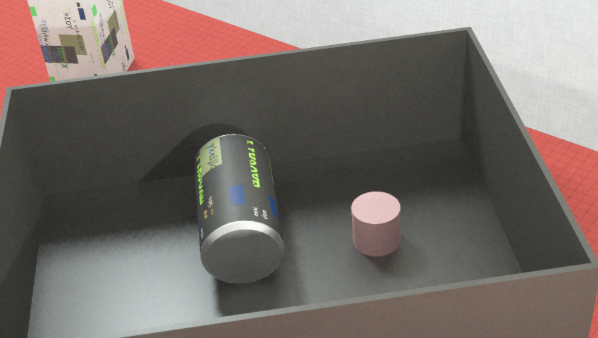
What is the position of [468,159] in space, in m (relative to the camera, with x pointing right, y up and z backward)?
(0.155, 0.009, -0.863)

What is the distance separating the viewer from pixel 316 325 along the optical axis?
23.05 inches

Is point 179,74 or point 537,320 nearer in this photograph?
point 537,320

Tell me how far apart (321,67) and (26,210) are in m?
0.28

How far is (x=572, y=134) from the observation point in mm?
1315

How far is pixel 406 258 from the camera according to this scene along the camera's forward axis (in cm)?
77.0

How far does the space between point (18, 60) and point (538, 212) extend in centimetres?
63.7

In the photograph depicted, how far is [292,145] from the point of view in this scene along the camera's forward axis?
34.19 inches

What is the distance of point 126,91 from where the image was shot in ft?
2.65

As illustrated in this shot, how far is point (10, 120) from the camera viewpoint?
0.78m

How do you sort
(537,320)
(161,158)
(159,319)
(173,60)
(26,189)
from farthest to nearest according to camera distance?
1. (173,60)
2. (161,158)
3. (26,189)
4. (159,319)
5. (537,320)

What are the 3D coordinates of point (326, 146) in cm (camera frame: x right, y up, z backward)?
(2.6, 2.1, -87.4)

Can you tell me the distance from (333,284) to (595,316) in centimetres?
20.1

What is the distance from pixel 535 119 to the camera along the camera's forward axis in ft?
4.40

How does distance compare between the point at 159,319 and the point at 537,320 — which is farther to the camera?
the point at 159,319

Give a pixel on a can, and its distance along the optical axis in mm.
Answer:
(237, 210), 731 mm

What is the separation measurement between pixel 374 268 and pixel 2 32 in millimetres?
592

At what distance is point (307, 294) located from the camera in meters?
0.75
